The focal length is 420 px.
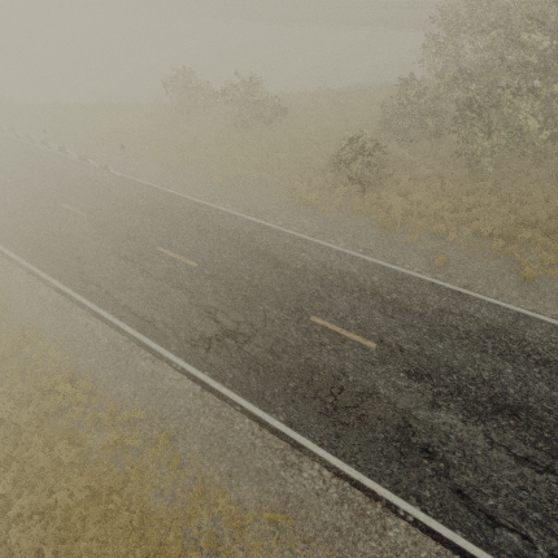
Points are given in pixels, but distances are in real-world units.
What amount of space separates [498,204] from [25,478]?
755 inches

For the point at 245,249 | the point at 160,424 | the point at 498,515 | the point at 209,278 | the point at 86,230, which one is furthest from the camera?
the point at 86,230

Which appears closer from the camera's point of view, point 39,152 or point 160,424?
point 160,424

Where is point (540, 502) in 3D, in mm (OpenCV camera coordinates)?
(5680, 4908, 9884)

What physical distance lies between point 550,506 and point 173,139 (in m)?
23.6

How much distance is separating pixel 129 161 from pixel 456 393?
2055 centimetres

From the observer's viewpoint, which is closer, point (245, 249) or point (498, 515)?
point (498, 515)

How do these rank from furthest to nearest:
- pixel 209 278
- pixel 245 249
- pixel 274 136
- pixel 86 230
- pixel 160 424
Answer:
pixel 274 136
pixel 86 230
pixel 245 249
pixel 209 278
pixel 160 424

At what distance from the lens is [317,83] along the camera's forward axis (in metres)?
29.8

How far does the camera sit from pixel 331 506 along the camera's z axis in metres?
10.2

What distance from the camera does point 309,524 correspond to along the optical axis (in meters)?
9.94

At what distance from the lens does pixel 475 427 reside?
11104 millimetres

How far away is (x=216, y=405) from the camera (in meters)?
12.2

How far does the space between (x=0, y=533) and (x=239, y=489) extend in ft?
20.3

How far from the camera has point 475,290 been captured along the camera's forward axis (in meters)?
14.7

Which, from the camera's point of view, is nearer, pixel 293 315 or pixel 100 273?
pixel 293 315

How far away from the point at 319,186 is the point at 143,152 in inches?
457

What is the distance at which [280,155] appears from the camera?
2174 centimetres

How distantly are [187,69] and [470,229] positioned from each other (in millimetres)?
19429

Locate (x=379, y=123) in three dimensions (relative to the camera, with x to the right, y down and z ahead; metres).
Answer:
(5.13, -8.12, 22.15)
